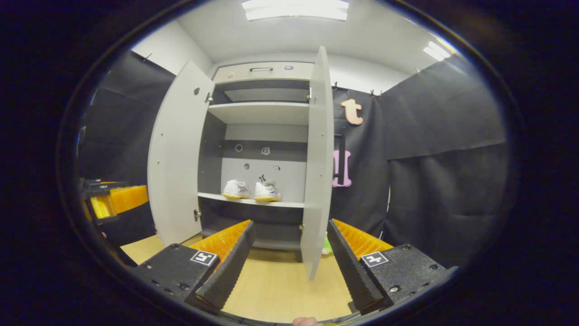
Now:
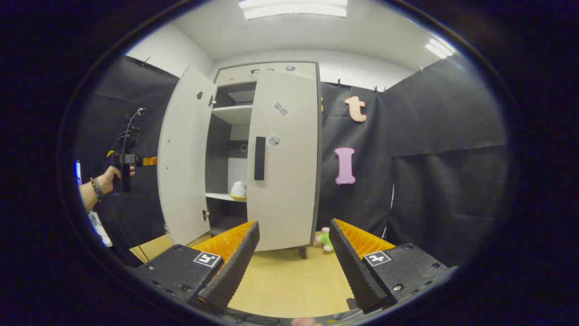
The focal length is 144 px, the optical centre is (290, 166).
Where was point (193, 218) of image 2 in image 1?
[184, 218]
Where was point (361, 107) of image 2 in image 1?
[357, 110]
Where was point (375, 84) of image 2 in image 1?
[371, 88]
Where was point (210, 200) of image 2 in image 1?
[202, 200]
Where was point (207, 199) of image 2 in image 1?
[199, 198]
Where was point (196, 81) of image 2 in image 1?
[194, 77]
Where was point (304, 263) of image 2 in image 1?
[300, 267]
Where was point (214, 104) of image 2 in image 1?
[211, 101]
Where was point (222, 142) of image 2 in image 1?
[216, 141]
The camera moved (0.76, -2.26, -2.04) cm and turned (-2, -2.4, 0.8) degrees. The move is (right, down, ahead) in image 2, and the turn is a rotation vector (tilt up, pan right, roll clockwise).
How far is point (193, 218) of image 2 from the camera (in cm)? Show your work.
Match in image 1: (184, 218)
Lens distortion: too large to triangulate
Depth by eye: about 47.4 cm
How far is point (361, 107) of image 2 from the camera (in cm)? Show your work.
Match in image 1: (357, 110)
Lens distortion: too large to triangulate
Depth by eye: about 110.7 cm
